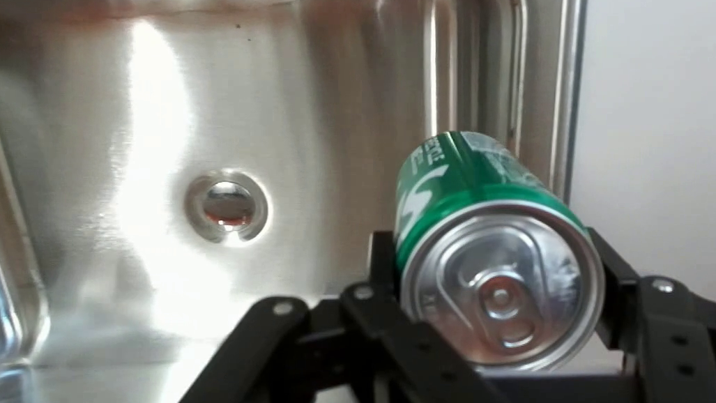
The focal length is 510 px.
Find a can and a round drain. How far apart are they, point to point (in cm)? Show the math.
Can: at (500, 268), depth ≈ 13.3 cm
Round drain: at (224, 195), depth ≈ 40.5 cm
Difference in the image plane ≈ 16.0 cm
Depth difference = 40.5 - 13.3 = 27.2 cm
Total distance = √(difference in the image plane² + depth difference²) = √(16.0² + 27.2²) = 31.6 cm
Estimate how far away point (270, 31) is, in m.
0.360
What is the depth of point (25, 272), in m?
0.423
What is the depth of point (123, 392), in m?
0.426
